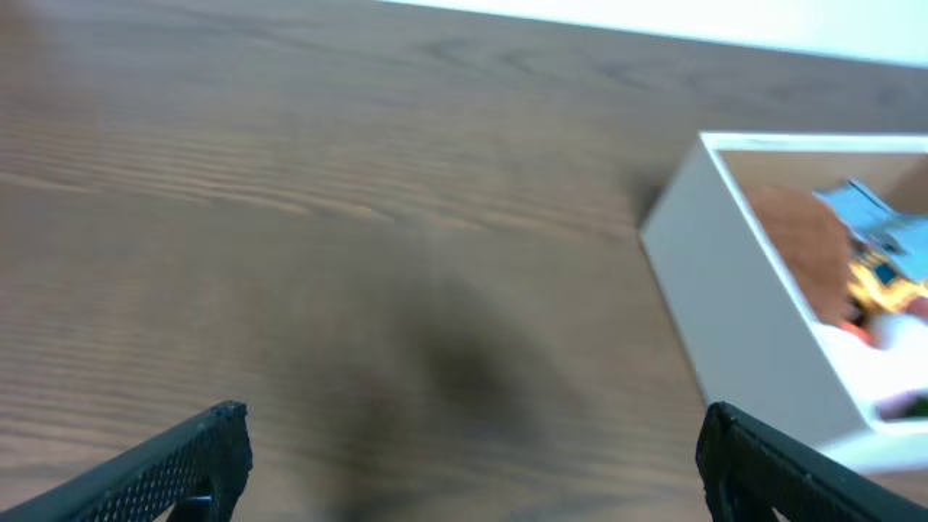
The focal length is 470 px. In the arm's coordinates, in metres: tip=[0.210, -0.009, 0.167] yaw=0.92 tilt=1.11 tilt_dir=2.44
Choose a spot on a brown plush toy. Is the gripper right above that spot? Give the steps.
Brown plush toy: at (806, 232)
Going straight down, the gripper lands: below the picture
Error right in the picture ~ 0.218 m
Error up in the picture ~ 0.155 m
Picture right, in the arm's axes = (cos(yaw), sin(yaw)) = (cos(0.92), sin(0.92)) = (0.606, 0.796)
Picture up, in the arm's axes = (-sin(yaw), cos(yaw)) = (-0.796, 0.606)
Move = error right * picture right + error up * picture up = 0.218 * (0.606, 0.796) + 0.155 * (-0.796, 0.606) = (0.009, 0.267) m
Target = tip + move = (0.210, -0.009) + (0.009, 0.267) = (0.219, 0.258) m
Length of the move = sqrt(0.009**2 + 0.267**2) = 0.267 m
Lined up (within 0.02 m)? 0.267 >= 0.02, so no
